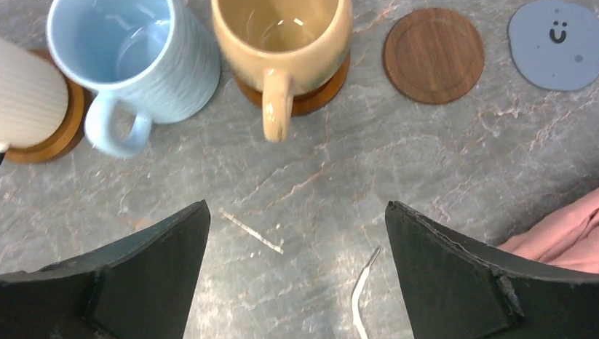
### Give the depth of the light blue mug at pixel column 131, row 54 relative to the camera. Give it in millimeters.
It's about 292mm away.

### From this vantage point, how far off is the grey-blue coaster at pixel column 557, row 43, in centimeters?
I'd say 28.1cm.

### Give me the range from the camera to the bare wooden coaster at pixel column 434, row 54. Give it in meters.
0.283m from the camera.

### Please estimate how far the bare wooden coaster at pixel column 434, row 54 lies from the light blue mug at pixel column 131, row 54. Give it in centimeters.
My estimate is 27.8cm.

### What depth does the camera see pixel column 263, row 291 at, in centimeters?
Approximately 27.9cm.

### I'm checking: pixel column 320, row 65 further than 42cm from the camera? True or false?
False

